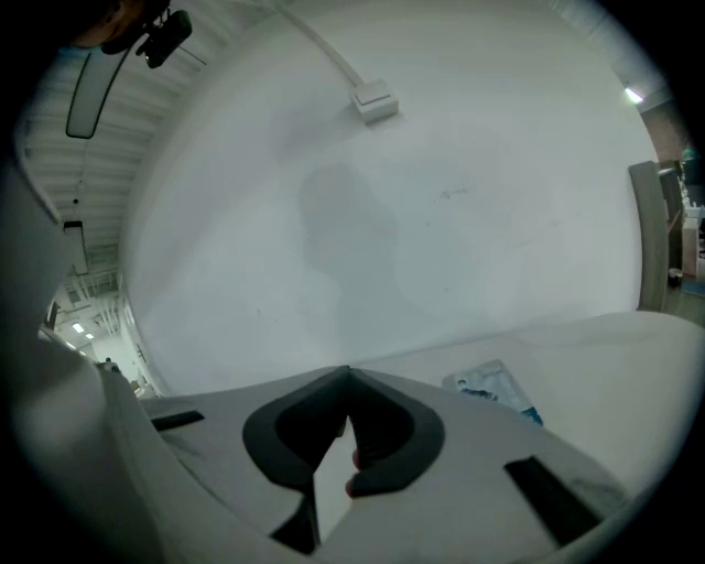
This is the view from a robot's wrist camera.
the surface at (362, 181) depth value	31.6 cm
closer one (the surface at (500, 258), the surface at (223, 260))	the surface at (500, 258)
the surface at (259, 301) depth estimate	43.9 cm
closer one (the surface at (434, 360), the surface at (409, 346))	the surface at (434, 360)
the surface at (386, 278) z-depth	34.8 cm
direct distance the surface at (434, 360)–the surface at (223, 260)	64.4 cm
